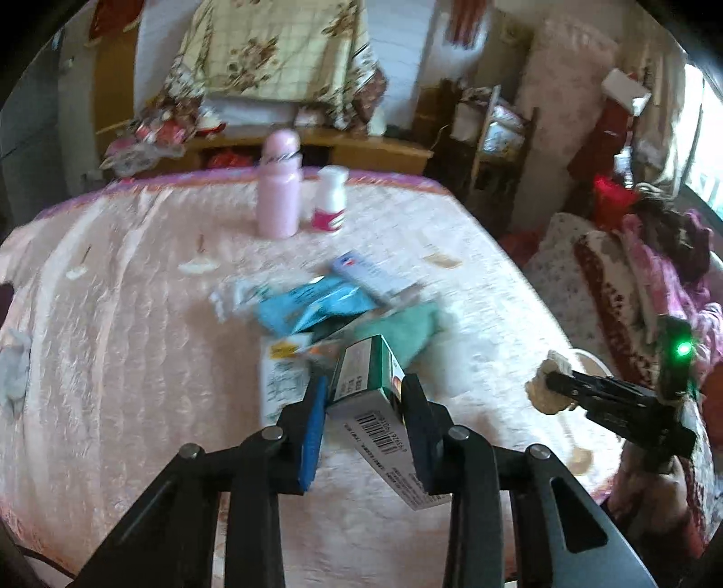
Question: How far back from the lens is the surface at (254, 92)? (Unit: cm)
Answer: Around 105.5cm

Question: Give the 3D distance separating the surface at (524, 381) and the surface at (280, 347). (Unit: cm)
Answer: Around 29.7cm

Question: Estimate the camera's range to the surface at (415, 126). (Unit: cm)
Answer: Around 147.6cm

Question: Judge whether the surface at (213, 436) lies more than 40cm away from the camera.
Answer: No

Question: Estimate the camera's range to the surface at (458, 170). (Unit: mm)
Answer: Around 1359mm

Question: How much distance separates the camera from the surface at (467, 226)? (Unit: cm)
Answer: Around 58.8cm

